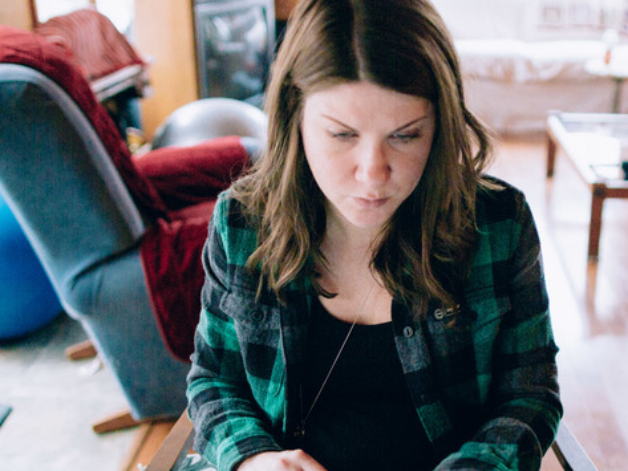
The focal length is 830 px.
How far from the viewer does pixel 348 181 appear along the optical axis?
945 mm

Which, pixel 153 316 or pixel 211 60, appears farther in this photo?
pixel 211 60

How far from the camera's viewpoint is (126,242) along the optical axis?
6.91 feet

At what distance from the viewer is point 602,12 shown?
5.79 meters

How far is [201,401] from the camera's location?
1083 millimetres

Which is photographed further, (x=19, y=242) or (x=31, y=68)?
(x=19, y=242)

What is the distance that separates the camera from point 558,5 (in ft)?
19.1

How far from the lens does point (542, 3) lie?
5.85 m

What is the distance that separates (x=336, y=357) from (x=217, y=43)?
13.0 feet

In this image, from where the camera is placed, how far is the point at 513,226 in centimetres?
108

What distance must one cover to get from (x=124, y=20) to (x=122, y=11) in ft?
0.51

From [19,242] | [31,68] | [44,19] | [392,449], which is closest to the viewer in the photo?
[392,449]

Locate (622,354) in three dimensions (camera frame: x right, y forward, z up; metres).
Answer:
(1.03, 2.67, -0.40)

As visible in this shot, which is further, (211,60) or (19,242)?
(211,60)

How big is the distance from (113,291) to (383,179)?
1.29 meters

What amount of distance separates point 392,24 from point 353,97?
97mm

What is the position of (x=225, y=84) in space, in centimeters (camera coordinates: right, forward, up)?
(-50, 494, 86)

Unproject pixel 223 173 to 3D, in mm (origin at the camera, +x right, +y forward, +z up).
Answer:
(-280, 2722, 196)

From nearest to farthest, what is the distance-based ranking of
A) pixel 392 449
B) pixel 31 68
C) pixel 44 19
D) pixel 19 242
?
pixel 392 449
pixel 31 68
pixel 19 242
pixel 44 19

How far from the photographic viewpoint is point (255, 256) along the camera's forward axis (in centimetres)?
109

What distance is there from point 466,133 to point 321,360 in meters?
0.35

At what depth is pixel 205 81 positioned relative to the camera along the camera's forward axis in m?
4.68

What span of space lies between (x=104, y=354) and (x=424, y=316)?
52.6 inches
